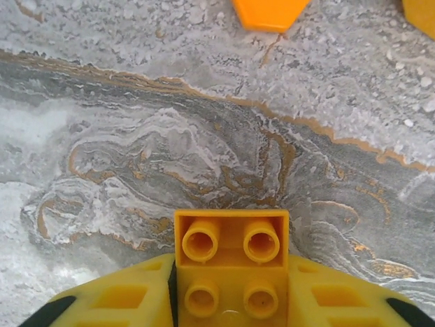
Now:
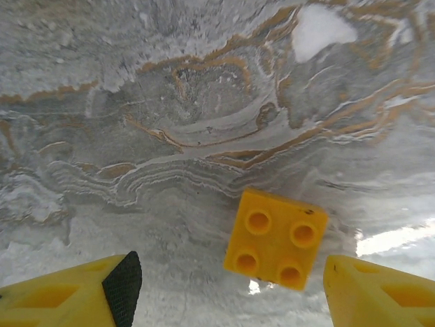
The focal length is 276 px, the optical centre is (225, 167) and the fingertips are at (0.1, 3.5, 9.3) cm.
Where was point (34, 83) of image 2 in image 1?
[359, 128]
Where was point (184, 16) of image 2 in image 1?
out of view
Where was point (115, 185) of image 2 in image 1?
[379, 283]
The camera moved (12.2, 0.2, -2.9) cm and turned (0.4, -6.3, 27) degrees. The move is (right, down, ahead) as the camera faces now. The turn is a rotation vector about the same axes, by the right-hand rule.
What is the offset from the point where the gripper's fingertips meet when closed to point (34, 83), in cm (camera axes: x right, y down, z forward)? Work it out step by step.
Match in image 1: (359, 128)
Lens distortion: small
With the camera's turn undone = (359, 128) rotated by (-0.4, 6.3, -27) degrees = (363, 61)
Disparity in x = 363 - 34 = 329 px
Pixels from centre = 363 - 225 = 138 px
Depth = (focal length × move right - pixels from centre × move ahead) / disparity = (276 × 12.2 - 138 × (-2.9)) / 329 = (3367.2 - (-400.2)) / 329 = 3767.4 / 329 = 11.5 cm
Right of the camera = (x - centre x) × depth / focal length = (34 - 225) × 11.5 / 276 = -8.0 cm
Down from the camera = (y - centre y) × depth / focal length = (83 - 167) × 11.5 / 276 = -3.5 cm
From the fingertips = (right, down, depth) - fingertips = (-8.0, -3.5, 11.5) - (0.1, 3.5, 9.3) = (-8.1, -7.0, 2.2) cm
Would the fingertips close on that exact spot? no
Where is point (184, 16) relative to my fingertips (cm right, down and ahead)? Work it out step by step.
Match in image 1: out of view, so can't triangulate
Estimated depth ≈ 10.1 cm
Right of the camera = (x - centre x) × depth / focal length = (184 - 225) × 10.1 / 276 = -1.5 cm
Down from the camera = (y - centre y) × depth / focal length = (16 - 167) × 10.1 / 276 = -5.5 cm
From the fingertips = (right, down, depth) - fingertips = (-1.5, -5.5, 10.1) - (0.1, 3.5, 9.3) = (-1.6, -9.0, 0.8) cm
Would the fingertips close on that exact spot? no
